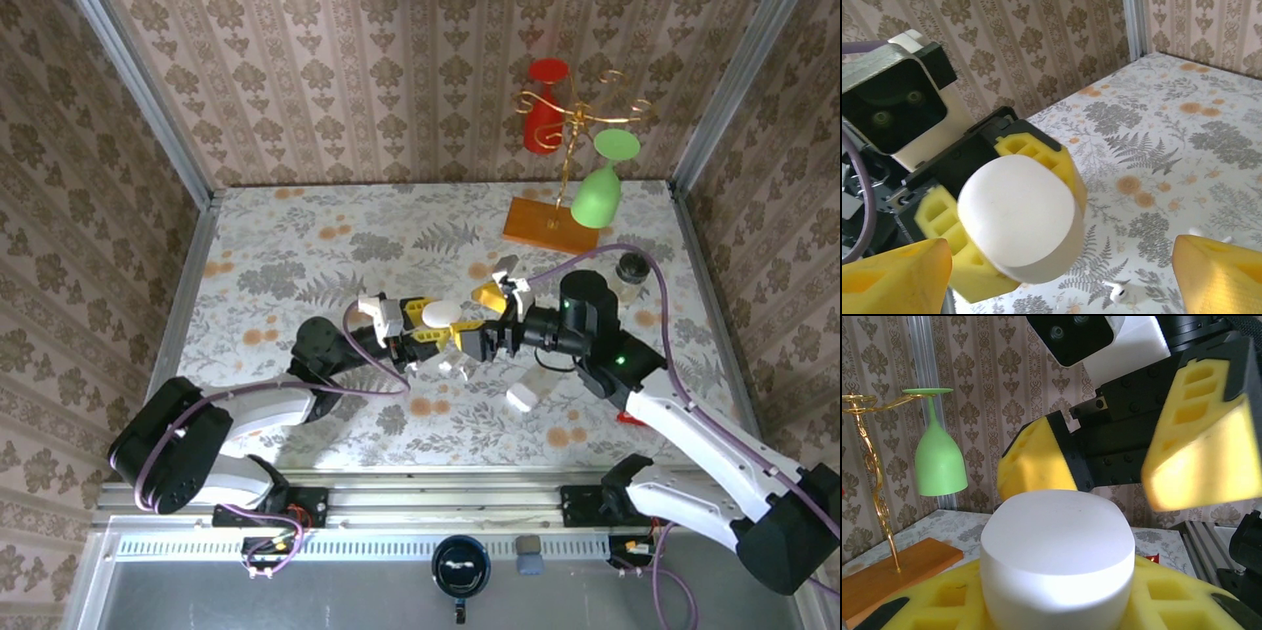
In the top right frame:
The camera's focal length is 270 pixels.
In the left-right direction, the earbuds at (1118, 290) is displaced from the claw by 7.3cm right.
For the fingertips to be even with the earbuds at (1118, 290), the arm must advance 15.2cm.
